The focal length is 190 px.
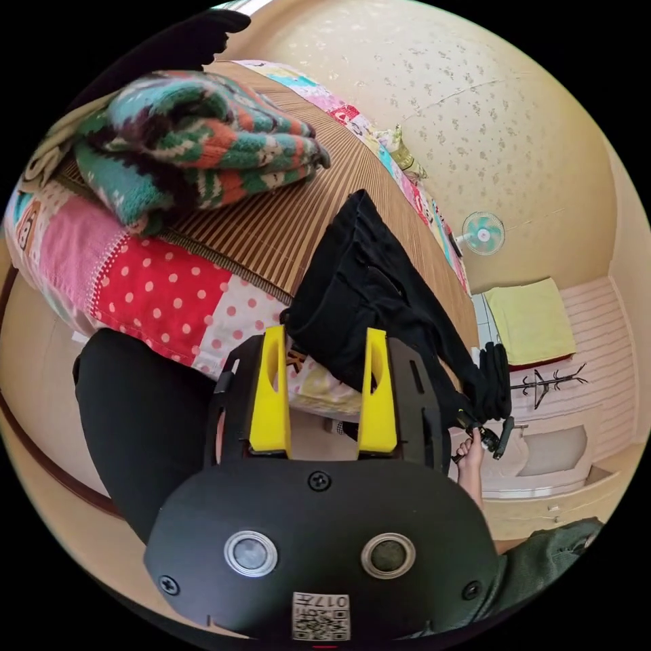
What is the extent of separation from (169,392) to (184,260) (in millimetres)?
145

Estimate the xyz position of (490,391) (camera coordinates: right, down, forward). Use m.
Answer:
(0.965, 0.352, 0.862)

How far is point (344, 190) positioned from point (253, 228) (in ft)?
1.081

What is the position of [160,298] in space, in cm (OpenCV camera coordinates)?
(-16.3, -3.3, 14.1)

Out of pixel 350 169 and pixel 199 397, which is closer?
pixel 199 397

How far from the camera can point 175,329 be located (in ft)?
0.514

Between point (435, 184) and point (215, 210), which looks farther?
point (435, 184)

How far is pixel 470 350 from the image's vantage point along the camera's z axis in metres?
1.054

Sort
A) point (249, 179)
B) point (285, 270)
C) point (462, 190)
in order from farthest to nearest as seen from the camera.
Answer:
1. point (462, 190)
2. point (285, 270)
3. point (249, 179)

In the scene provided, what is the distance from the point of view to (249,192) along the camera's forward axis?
16.7 cm

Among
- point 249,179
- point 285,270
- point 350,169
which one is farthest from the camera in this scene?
point 350,169

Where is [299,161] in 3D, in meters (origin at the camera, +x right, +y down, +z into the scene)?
(-0.037, -0.218, 0.184)

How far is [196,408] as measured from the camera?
185 millimetres

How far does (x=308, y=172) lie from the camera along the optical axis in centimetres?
23.7

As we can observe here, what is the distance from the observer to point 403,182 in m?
1.051

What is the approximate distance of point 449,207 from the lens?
5.146ft

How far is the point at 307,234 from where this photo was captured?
0.284 m

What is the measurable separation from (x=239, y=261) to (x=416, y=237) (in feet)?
2.732

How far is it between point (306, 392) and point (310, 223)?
27.2cm

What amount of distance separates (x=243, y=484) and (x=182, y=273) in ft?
0.646

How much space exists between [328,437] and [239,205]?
125.6cm

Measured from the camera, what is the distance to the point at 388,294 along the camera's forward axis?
0.367 m
